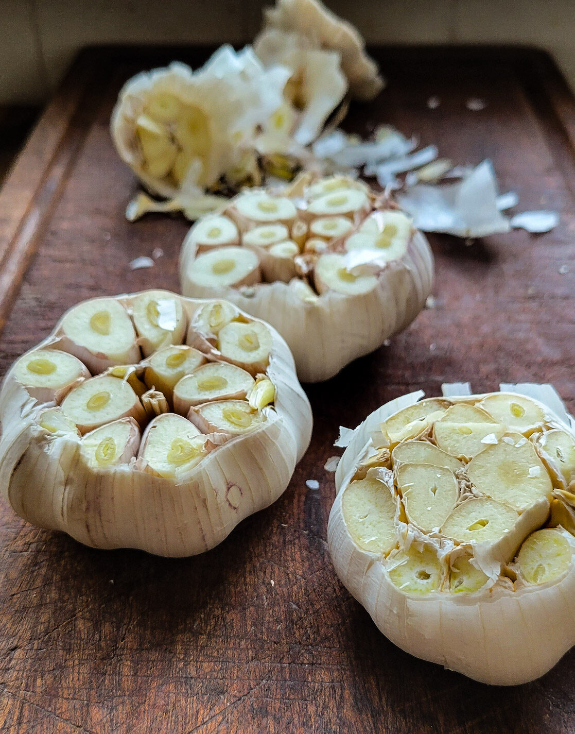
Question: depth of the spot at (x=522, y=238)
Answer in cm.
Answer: 28.9 centimeters.

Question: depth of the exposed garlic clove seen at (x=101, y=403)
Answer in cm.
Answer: 21.0 centimeters.

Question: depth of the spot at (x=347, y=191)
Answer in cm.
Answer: 25.7 centimeters.

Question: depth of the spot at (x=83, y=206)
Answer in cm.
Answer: 30.2 centimeters.

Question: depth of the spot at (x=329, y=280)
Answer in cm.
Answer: 23.7 centimeters.

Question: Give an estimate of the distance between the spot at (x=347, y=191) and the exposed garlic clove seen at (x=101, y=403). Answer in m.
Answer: 0.085 meters.

